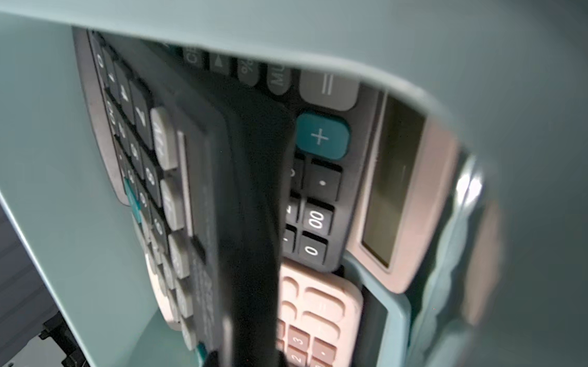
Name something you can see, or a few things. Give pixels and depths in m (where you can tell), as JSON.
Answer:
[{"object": "storage box", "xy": [8, 125], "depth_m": 0.151}, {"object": "black calculator", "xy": [165, 168]}]

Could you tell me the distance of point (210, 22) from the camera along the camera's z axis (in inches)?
1.83

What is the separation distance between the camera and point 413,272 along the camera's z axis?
0.568ft

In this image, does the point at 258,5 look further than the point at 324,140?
No

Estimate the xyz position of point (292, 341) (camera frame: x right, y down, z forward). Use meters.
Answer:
(-0.003, 0.099, 0.243)

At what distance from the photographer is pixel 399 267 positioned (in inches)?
6.85

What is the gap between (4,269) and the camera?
58.3 centimetres

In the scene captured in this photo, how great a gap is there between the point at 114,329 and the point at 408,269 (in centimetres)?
22.2

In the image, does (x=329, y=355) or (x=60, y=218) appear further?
(x=329, y=355)

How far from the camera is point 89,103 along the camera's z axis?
175 mm

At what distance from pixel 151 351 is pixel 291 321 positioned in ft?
0.45

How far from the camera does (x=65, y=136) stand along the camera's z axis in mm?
175

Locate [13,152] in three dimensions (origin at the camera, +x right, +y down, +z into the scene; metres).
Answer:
(-0.139, -0.014, 0.157)

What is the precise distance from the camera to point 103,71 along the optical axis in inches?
5.85

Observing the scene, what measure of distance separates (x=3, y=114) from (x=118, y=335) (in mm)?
186

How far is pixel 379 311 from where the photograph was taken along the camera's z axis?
0.673 ft

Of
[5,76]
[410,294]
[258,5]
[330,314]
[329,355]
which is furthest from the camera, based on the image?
[329,355]
